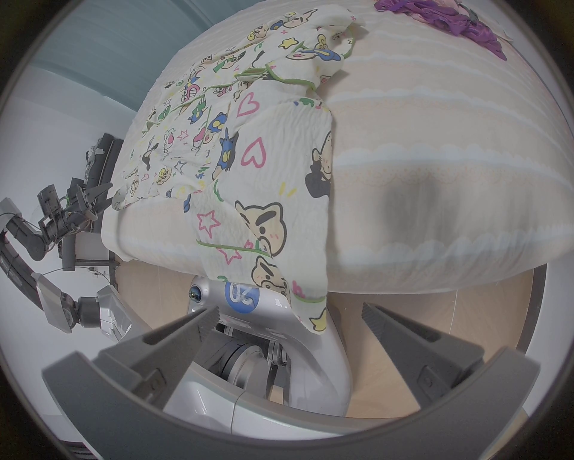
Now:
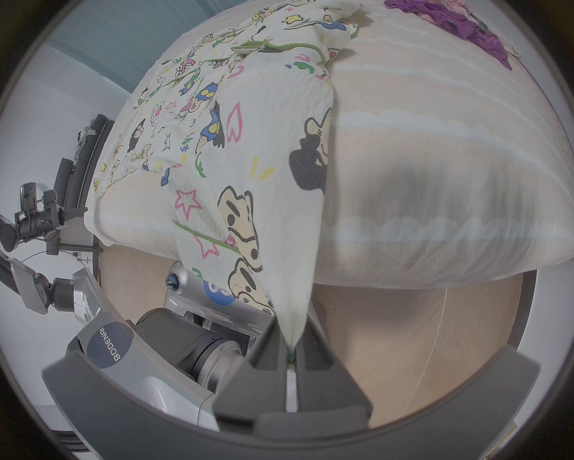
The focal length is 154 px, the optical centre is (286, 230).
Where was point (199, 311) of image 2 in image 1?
[221, 319]
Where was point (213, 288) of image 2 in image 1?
[235, 298]
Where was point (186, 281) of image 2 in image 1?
[208, 293]
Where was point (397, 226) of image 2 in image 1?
[390, 251]
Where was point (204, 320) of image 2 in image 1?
[225, 327]
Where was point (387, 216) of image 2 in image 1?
[381, 243]
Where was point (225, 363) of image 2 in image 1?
[250, 366]
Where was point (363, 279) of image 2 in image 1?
[366, 290]
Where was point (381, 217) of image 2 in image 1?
[376, 245]
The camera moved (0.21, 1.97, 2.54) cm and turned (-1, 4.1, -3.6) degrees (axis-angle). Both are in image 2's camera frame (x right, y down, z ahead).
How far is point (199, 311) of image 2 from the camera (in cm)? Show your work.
Match in image 1: (221, 319)
Lens distortion: too large to triangulate
Estimated depth ≈ 32.2 cm
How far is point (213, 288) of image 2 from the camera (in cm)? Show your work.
Match in image 1: (235, 298)
Lens distortion: too large to triangulate
Estimated depth ≈ 29.7 cm
